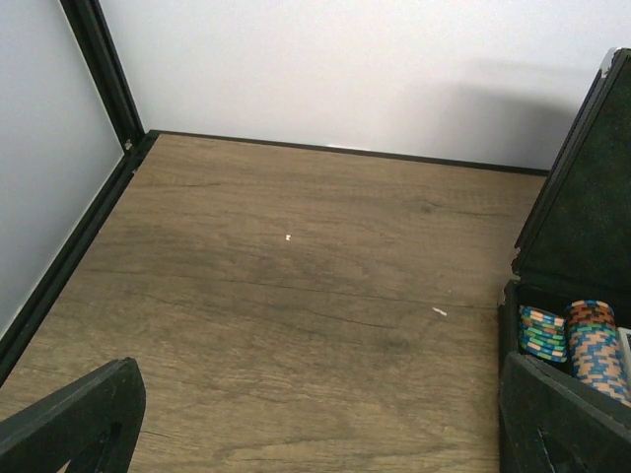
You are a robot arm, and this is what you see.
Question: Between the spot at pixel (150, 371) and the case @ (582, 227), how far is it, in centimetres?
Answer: 41.0 cm

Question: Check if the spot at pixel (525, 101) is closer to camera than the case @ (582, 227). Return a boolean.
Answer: false

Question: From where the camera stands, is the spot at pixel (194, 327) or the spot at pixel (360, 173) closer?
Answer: the spot at pixel (194, 327)

